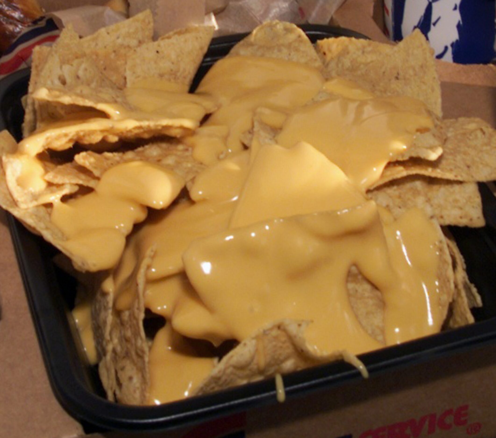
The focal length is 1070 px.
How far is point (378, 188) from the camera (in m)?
0.403
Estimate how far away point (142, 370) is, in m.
0.360
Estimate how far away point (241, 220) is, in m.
0.375
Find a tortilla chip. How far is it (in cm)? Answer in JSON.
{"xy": [106, 132], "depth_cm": 38.8}
